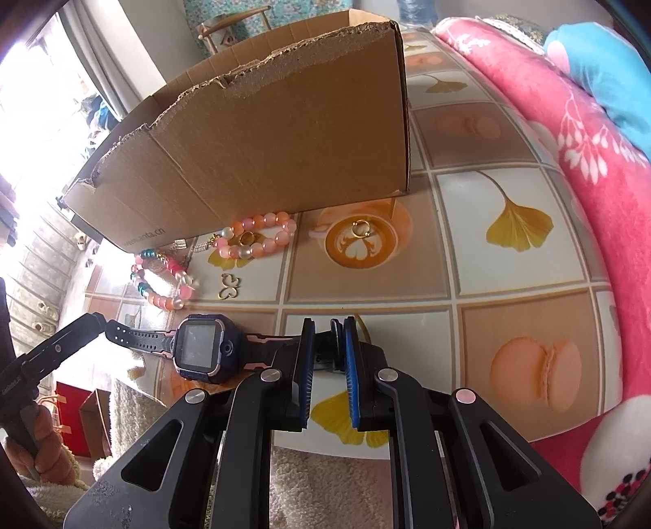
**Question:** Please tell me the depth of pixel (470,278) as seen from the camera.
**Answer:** 12.3cm

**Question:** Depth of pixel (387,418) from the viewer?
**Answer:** 6.8cm

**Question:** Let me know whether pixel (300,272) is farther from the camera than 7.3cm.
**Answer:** Yes

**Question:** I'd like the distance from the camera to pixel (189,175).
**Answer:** 13.5cm

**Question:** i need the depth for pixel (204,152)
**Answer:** 12.1cm

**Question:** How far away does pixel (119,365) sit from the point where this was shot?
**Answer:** 16.9cm

